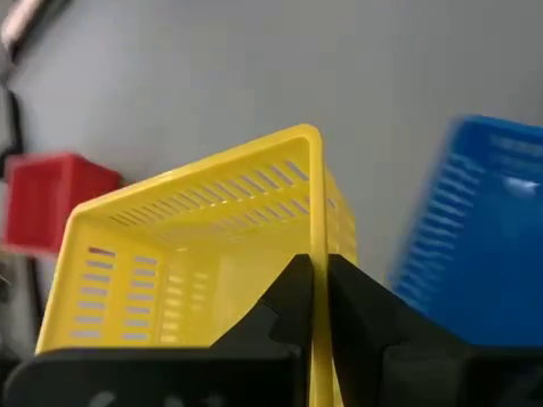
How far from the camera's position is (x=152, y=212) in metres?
0.170

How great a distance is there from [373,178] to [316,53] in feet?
0.398

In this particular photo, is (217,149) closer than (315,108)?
No

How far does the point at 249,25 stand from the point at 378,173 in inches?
7.96

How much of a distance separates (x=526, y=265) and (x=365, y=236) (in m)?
0.103

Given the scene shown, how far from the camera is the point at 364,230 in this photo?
0.274 metres

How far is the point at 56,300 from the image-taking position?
0.162 m

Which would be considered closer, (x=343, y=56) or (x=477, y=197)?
(x=477, y=197)

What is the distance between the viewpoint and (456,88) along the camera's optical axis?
9.61 inches

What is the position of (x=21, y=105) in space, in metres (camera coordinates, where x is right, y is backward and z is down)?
(-0.430, -0.647, -0.169)

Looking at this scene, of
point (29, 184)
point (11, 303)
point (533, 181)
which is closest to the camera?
point (533, 181)

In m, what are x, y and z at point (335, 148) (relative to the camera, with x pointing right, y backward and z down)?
(0.052, -0.293, -0.044)

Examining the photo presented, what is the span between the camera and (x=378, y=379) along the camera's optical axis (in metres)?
0.059

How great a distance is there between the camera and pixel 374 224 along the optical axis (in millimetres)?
270

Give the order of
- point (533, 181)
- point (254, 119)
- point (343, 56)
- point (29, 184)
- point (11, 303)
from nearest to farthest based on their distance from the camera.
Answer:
point (533, 181)
point (343, 56)
point (254, 119)
point (29, 184)
point (11, 303)

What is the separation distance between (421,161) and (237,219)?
152 mm

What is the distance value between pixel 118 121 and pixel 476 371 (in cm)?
50.5

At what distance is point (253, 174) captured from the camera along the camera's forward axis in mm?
142

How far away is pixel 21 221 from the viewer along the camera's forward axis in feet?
1.614

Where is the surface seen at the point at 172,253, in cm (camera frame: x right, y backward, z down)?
(-5.2, -19.9, 2.7)

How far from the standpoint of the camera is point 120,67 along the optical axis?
485 millimetres

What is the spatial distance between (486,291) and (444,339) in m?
0.195

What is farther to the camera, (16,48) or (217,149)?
(16,48)
